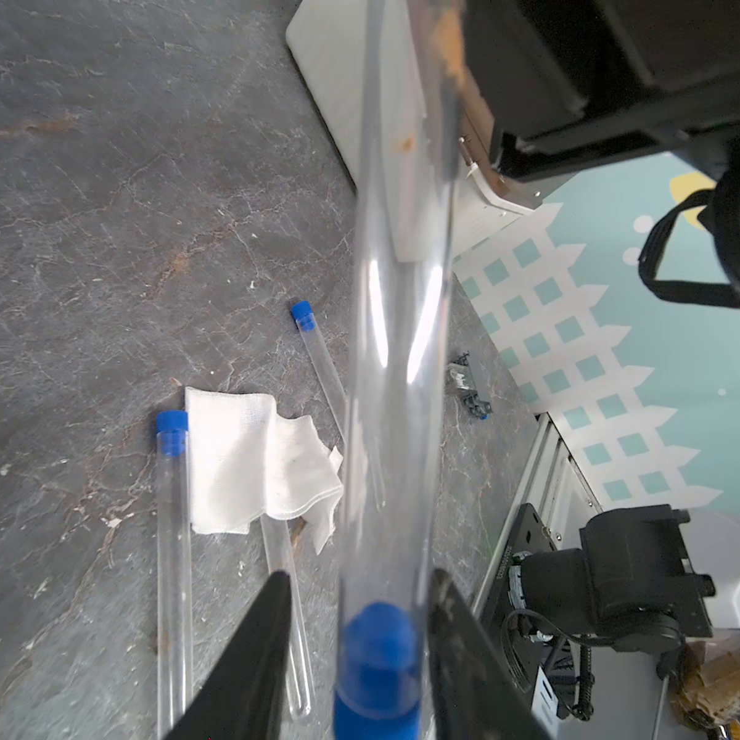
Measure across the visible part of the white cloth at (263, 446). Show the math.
Real size ≈ 6.9 cm
Edge pixels: (257, 517), (268, 394)
Apparent size = sqrt((268 - 257)^2 + (517 - 394)^2) = 123 px
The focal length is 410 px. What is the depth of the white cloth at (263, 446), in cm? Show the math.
Distance = focal length * real size / apparent size = 410 * 6.9 / 123 = 23.0 cm
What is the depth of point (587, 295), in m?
0.567
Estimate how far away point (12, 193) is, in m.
0.215
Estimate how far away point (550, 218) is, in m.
0.564
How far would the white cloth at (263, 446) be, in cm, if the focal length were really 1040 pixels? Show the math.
Distance = focal length * real size / apparent size = 1040 * 6.9 / 123 = 58.3 cm
